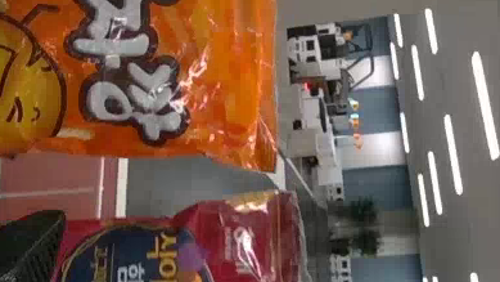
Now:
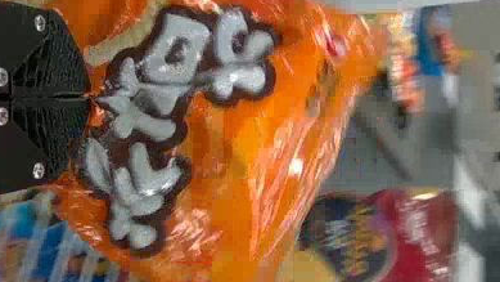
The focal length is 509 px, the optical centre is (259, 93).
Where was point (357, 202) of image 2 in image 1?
[161, 229]
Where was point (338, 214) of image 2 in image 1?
[135, 253]
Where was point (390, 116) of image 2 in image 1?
hidden
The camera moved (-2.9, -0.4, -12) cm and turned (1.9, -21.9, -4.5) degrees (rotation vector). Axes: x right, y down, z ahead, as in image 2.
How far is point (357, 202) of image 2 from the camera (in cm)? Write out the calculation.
Same point in image 1: (161, 229)
Lens distortion: small
Without the rotation = (161, 229) rotated by (-1.9, 21.9, 4.5) degrees = (347, 246)
Disparity in y = 246 - 202 = 44 px
Pixels from centre = 246 - 93 = 153 px
Depth = (focal length * move down - pixels from centre * move ahead) / disparity = (509 * (-0.4) - 153 * (-12)) / 44 = (-203.6 - (-1836)) / 44 = 1632.4 / 44 = 37.1 cm
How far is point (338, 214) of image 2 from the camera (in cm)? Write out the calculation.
Same point in image 1: (135, 253)
Lens distortion: small
Without the rotation = (135, 253) rotated by (-1.9, 21.9, 4.5) degrees = (319, 265)
Disparity in y = 265 - 214 = 51 px
Pixels from centre = 265 - 93 = 172 px
Depth = (focal length * move down - pixels from centre * move ahead) / disparity = (509 * (-0.4) - 172 * (-12)) / 51 = (-203.6 - (-2064)) / 51 = 1860.4 / 51 = 36.5 cm
